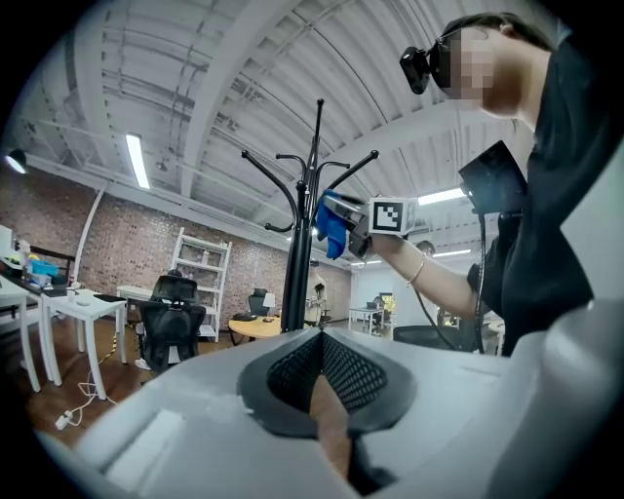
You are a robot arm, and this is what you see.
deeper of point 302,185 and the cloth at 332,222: the cloth at 332,222
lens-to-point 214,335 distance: 2.2 meters
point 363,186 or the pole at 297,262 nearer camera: the pole at 297,262
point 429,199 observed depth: 1.5 meters
